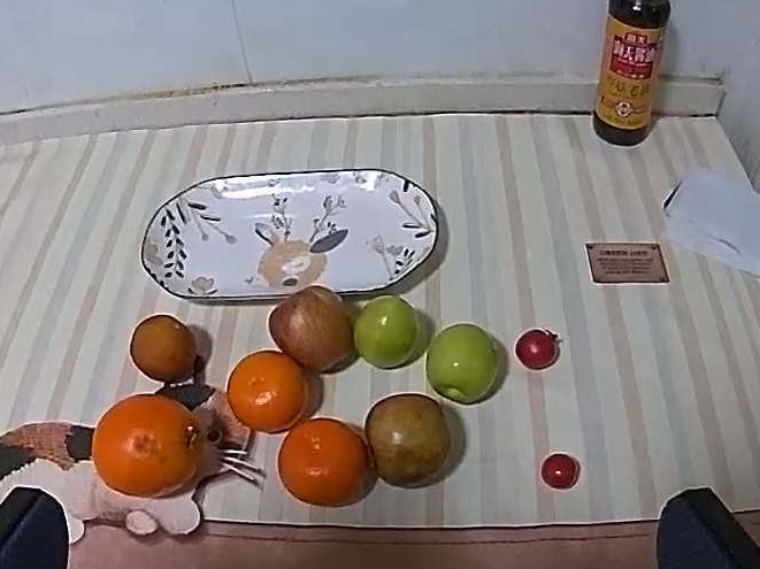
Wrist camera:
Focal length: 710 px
Using the sauce bottle as the origin, is the tangerine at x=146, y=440 up or down along the image's vertical axis?
A. up
B. down
B
In the photo, does the tangerine lie right or left of the sauce bottle?
A. right
B. left
B
In this photo, with respect to the brownish fruit at x=408, y=430, does the tangerine appear left or right?
A. left
B. right
A
In image coordinates, is the plate at x=229, y=238 located right or left of the brownish fruit at x=408, y=430?
A. left
B. right
A
